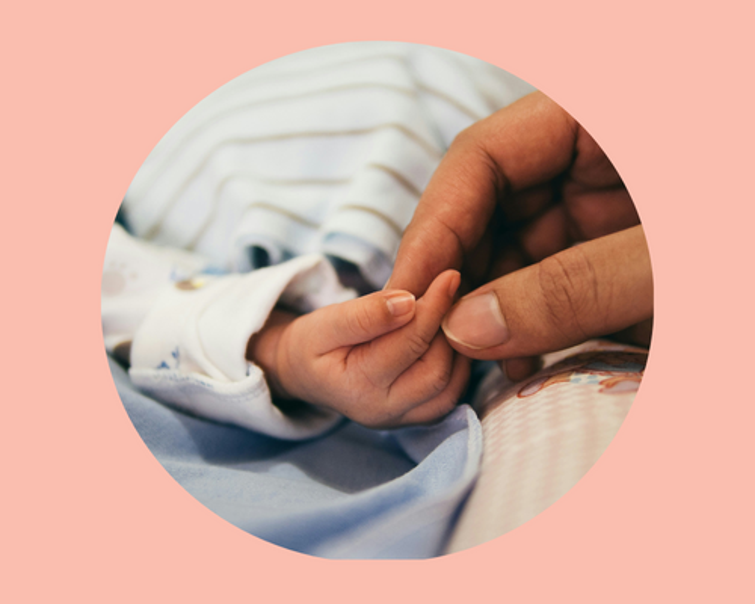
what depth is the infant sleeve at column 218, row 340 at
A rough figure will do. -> 18 centimeters
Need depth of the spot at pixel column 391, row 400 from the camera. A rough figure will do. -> 16 centimeters
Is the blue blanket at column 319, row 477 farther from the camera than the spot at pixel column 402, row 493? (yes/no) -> yes
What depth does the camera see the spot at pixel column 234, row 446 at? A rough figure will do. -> 18 centimeters
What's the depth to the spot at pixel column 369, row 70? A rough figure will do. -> 19 centimeters
